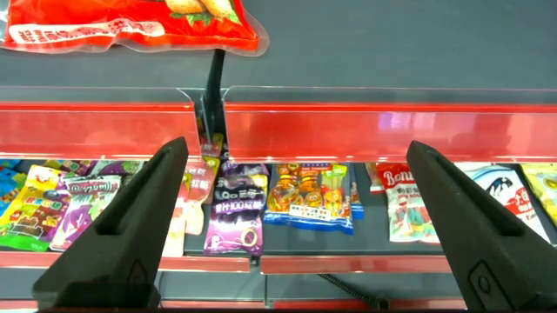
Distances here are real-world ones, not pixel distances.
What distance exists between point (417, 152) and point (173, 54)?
0.16 metres

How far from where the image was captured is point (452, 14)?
216 millimetres

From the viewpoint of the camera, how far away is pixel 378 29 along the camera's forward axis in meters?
0.20

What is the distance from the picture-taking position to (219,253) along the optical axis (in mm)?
512

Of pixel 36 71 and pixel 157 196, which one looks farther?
pixel 36 71

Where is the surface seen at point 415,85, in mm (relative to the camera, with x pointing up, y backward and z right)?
(46, -172, 83)

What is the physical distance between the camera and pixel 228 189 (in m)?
0.57

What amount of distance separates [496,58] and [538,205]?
21.64 inches

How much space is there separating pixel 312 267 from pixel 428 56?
1.383 feet

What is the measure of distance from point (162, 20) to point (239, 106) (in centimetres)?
8.3

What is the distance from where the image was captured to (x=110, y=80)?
0.18m

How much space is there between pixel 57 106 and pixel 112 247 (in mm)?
150

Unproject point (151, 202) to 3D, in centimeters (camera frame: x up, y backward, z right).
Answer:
(-1.2, -8.7, -3.8)

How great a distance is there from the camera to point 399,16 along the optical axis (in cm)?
21.4

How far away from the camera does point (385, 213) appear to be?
0.55m

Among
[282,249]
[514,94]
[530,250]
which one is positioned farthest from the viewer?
[282,249]

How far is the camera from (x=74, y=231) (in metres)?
0.51

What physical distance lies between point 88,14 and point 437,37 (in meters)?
0.24

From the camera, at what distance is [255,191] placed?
0.55 meters

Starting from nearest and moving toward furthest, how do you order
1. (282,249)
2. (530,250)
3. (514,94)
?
(530,250) < (514,94) < (282,249)

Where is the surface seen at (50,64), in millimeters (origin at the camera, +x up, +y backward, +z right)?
(63, -183, -147)

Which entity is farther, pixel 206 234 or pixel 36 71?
pixel 206 234

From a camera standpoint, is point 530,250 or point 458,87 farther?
point 458,87
